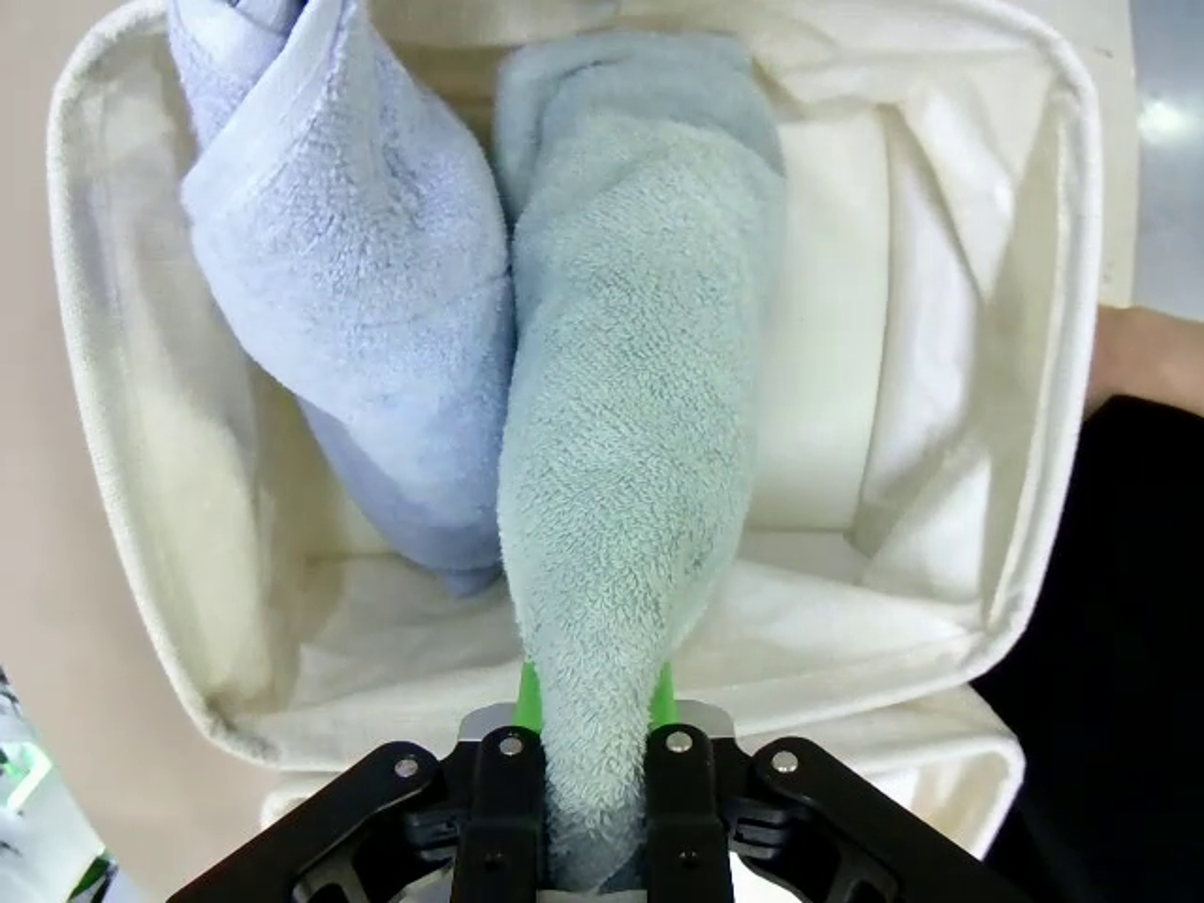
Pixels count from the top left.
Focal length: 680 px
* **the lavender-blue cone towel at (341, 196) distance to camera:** 5.3 inches
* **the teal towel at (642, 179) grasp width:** 2.0 inches
